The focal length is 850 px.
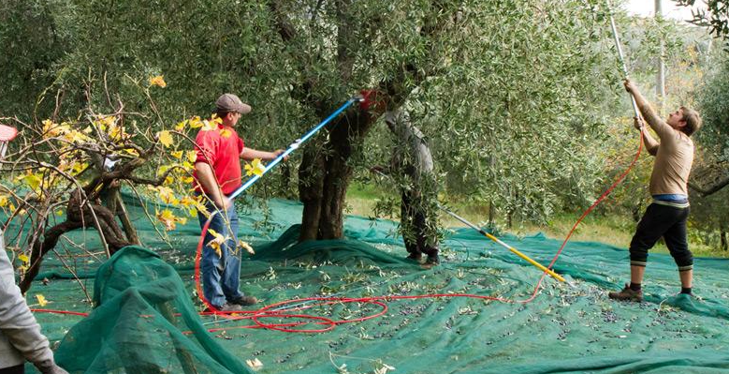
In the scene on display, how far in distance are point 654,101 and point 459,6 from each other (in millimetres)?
13281

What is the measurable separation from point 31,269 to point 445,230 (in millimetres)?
6232

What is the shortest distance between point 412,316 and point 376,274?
6.22ft

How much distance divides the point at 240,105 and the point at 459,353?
9.50 feet

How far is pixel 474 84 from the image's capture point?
26.7 ft

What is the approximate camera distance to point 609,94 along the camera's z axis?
40.7ft

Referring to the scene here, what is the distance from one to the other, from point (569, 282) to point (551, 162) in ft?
5.28

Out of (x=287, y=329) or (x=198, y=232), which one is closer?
(x=287, y=329)

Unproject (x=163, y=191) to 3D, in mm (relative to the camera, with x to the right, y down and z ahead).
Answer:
(-1067, 24, 4475)

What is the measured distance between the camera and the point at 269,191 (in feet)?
34.7

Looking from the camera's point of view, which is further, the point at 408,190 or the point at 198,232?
the point at 198,232

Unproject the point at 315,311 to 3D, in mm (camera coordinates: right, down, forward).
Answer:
(-452, 1149, 7896)

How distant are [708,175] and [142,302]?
15.6 meters

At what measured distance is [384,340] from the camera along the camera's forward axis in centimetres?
683

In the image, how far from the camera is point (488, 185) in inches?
345

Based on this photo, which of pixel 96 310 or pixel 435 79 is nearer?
pixel 96 310

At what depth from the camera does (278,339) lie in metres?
6.83

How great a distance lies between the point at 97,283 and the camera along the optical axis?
448 centimetres

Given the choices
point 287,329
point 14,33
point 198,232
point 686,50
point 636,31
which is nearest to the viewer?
point 287,329

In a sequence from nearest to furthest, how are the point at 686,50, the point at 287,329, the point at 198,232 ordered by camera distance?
the point at 287,329 < the point at 686,50 < the point at 198,232

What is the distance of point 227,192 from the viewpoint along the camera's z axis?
7686 mm

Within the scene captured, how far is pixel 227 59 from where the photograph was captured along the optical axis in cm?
890

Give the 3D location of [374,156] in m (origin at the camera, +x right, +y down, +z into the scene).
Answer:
(0.13, -0.38, 10.47)
